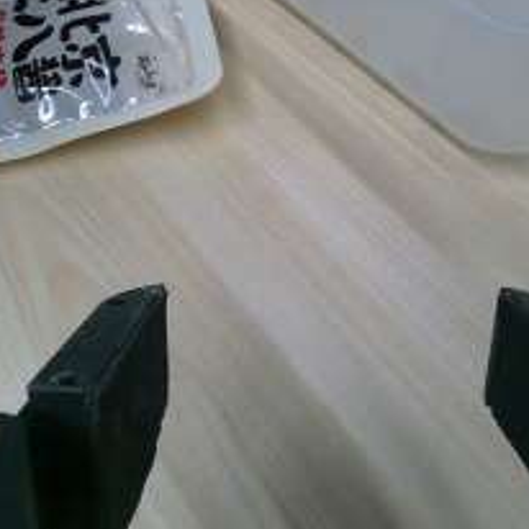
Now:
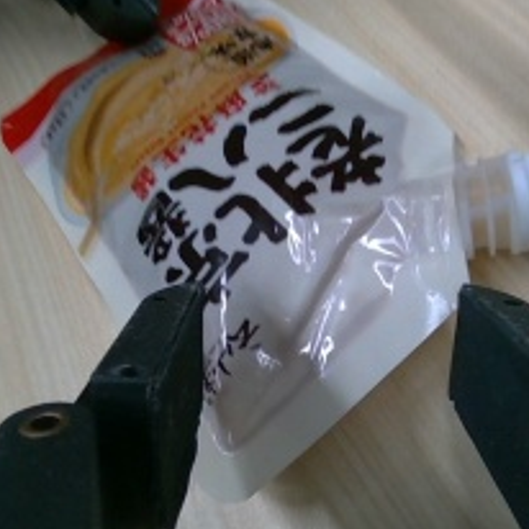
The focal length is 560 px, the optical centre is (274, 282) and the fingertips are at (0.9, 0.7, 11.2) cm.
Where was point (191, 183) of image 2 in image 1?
[31, 47]
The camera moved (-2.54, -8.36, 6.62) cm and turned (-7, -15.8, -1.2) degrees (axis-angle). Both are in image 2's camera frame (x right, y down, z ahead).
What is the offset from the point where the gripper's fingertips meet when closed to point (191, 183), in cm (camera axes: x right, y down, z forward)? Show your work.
Same point in image 1: (31, 47)
Lens distortion: small
Corrected for the turn = (31, 47) rotated by (7, 15.8, 1.2) degrees = (196, -20)
Shift in y = -20 - 183 = -203 px
Pixels from centre = -20 - 282 = -302 px
Depth = (focal length × move down - pixels from centre × move ahead) / shift = (560 × (-8.36) - (-302) × 6.62) / (-203) = (-4681.6 - (-1999.24)) / (-203) = -2682.36 / (-203) = 13.2 cm
Right of the camera = (x - centre x) × depth / focal length = (191 - 274) × 13.2 / 560 = -2.0 cm
Down from the camera = (y - centre y) × depth / focal length = (183 - 282) × 13.2 / 560 = -2.3 cm
From the fingertips = (right, down, depth) - fingertips = (-2.0, -2.3, 13.2) - (0.9, 0.7, 11.2) = (-2.9, -3.0, 2.0) cm
Would closing now pinch that exact spot? no
